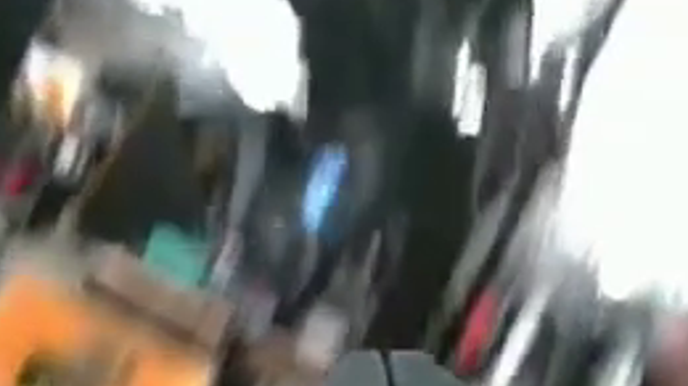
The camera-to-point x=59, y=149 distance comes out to 16 feet.
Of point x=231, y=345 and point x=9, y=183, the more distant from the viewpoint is point x=9, y=183.
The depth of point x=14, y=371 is 2 feet.
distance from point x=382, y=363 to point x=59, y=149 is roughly 16 feet
